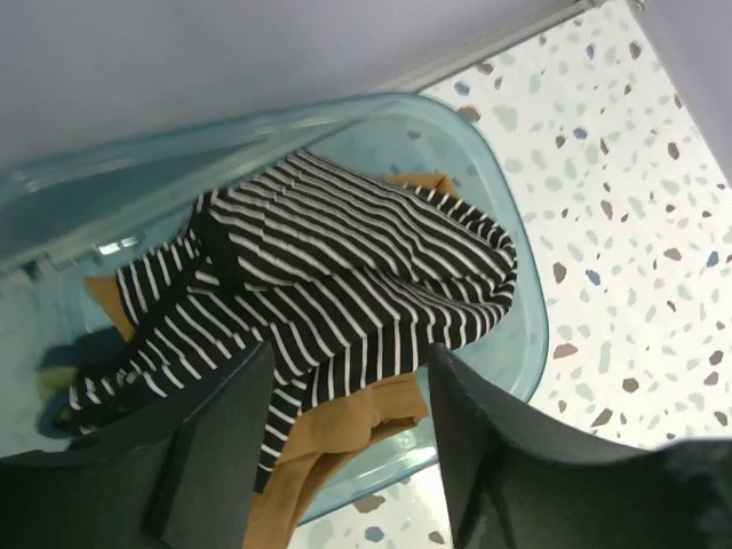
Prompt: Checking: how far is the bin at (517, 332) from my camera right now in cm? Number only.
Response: 33.0

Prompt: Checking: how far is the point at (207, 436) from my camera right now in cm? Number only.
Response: 8.7

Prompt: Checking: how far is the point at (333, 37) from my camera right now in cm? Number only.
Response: 31.4

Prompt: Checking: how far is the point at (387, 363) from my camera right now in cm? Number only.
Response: 23.8

